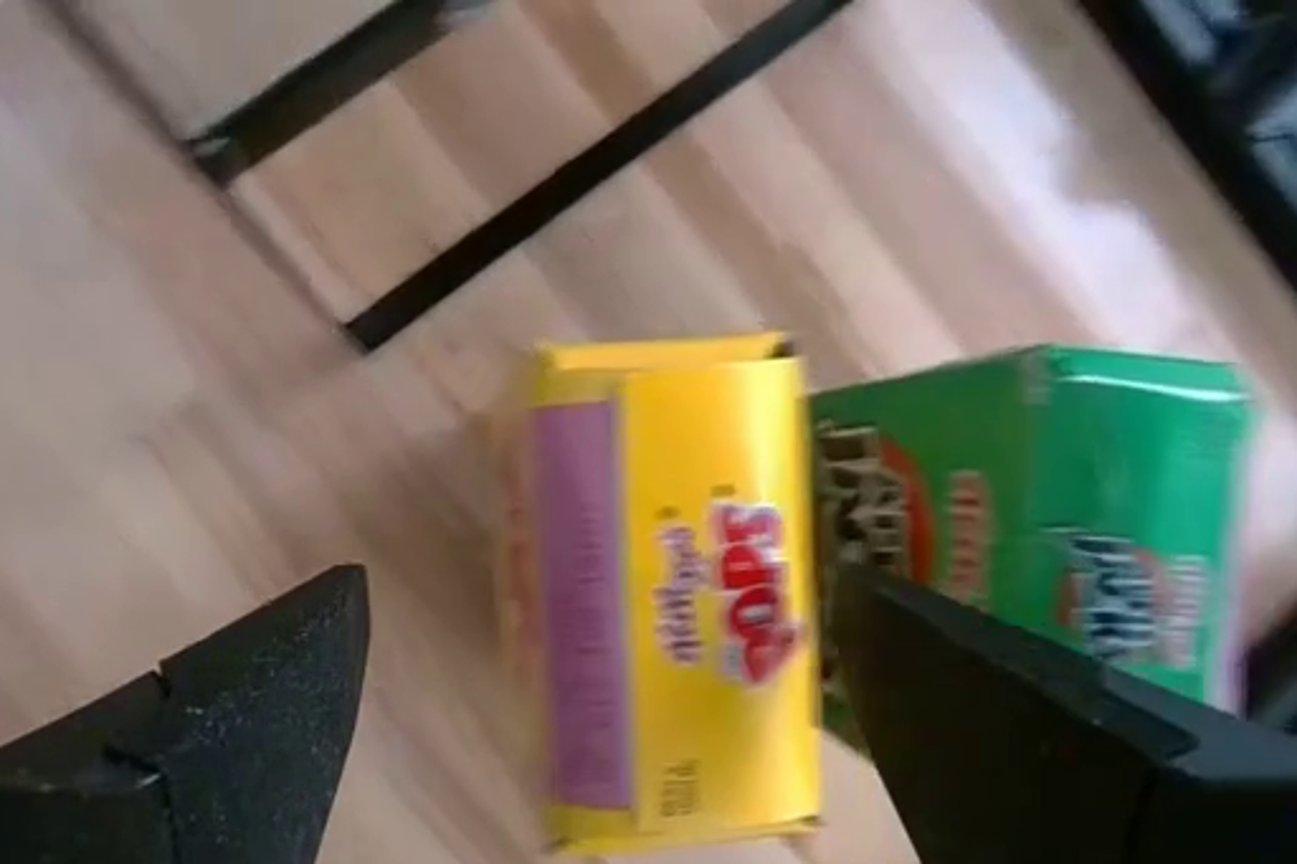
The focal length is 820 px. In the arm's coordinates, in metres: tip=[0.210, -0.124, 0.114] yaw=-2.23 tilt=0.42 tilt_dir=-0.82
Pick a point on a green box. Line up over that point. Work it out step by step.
Green box: at (1057, 505)
Spot straight below the gripper: (596, 585)
Offset right in the image ≈ 0.066 m
Offset up in the image ≈ 0.012 m
Image right, in the arm's axes = (cos(yaw), sin(yaw)) = (cos(-2.23), sin(-2.23)) = (-0.612, -0.790)
Image up, in the arm's axes = (-sin(yaw), cos(yaw)) = (0.790, -0.612)
Move = offset right × image right + offset up × image up = 0.066 × (-0.612, -0.790) + 0.012 × (0.790, -0.612) = (-0.031, -0.059) m
Target = tip + move = (0.210, -0.124) + (-0.031, -0.059) = (0.179, -0.183) m
Distance to move = √((-0.031)² + (-0.059)²) = 0.067 m
Lined up before the move (within 0.02 m)? 0.067 ≥ 0.02, so no
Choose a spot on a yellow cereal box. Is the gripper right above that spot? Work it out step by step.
Yellow cereal box: at (680, 594)
Spot straight below the gripper: (596, 585)
Offset right in the image ≈ 0.013 m
Offset up in the image ≈ -0.002 m
Image right, in the arm's axes = (cos(yaw), sin(yaw)) = (cos(-2.23), sin(-2.23)) = (-0.612, -0.790)
Image up, in the arm's axes = (-sin(yaw), cos(yaw)) = (0.790, -0.612)
Move = offset right × image right + offset up × image up = 0.013 × (-0.612, -0.790) + (-0.002) × (0.790, -0.612) = (-0.010, -0.009) m
Target = tip + move = (0.210, -0.124) + (-0.010, -0.009) = (0.200, -0.133) m
Distance to move = √((-0.010)² + (-0.009)²) = 0.013 m
Lined up (within 0.02 m)? 0.013 < 0.02, so yes
